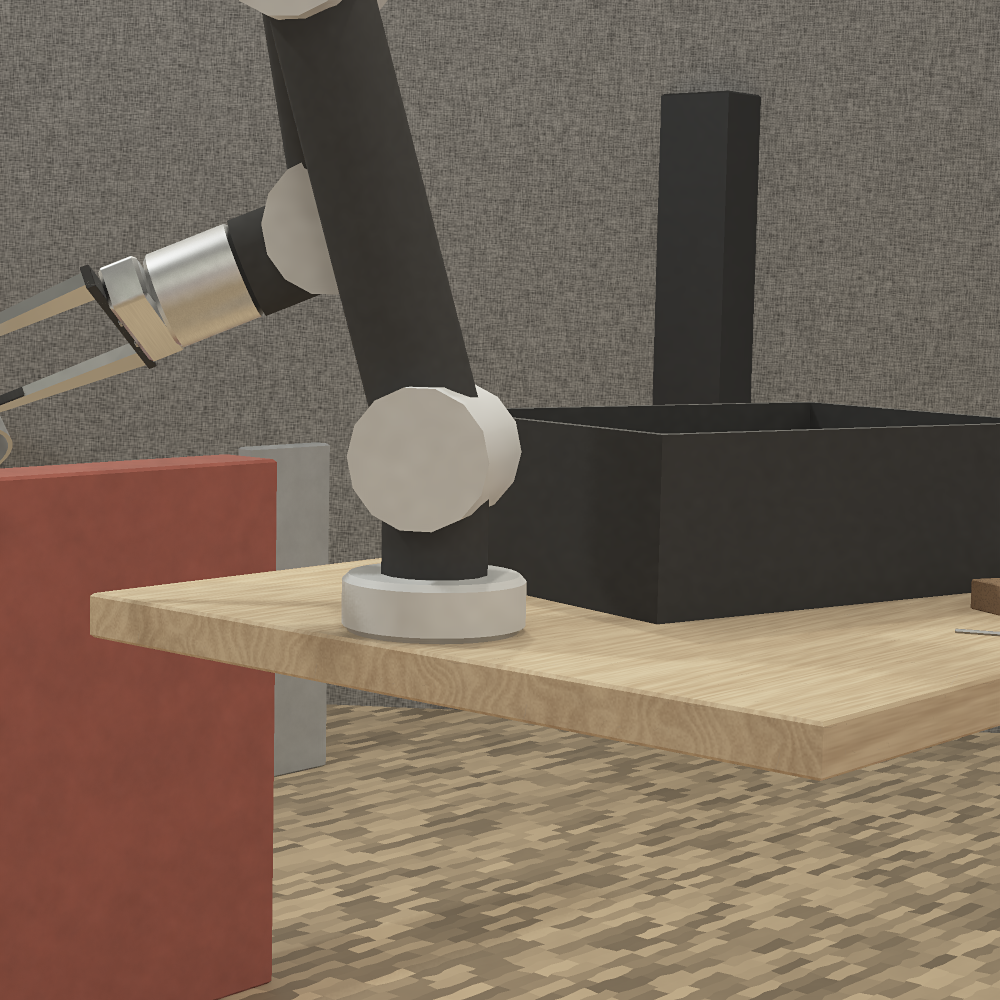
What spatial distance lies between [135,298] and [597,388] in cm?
330.6

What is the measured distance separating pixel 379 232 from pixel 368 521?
3427mm

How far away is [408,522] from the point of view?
1.23 m

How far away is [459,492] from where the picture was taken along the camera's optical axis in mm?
1222

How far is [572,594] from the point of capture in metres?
1.39

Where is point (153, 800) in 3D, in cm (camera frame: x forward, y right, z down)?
(264.0, -43.8, 38.0)

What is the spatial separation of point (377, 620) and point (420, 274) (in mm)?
206

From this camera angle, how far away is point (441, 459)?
122.2 centimetres

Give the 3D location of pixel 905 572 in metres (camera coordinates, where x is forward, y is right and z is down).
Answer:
(1.447, 0.281, 0.050)

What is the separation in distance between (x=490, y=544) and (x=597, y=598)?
0.405ft

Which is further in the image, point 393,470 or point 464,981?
point 464,981

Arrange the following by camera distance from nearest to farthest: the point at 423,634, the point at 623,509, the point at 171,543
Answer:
the point at 423,634, the point at 623,509, the point at 171,543

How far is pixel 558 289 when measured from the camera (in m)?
4.55

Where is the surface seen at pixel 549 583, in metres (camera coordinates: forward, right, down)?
(1.408, 0.033, 0.056)

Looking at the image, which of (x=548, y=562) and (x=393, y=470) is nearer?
(x=393, y=470)

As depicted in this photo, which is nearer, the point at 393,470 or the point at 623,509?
the point at 393,470

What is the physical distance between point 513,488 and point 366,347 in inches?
8.95

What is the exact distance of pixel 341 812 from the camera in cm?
374.4

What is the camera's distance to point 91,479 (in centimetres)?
252.3

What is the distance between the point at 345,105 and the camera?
122.9 cm

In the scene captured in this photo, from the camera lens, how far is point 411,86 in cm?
454.0

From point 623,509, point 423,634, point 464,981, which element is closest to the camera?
point 423,634

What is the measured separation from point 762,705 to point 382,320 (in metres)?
0.34
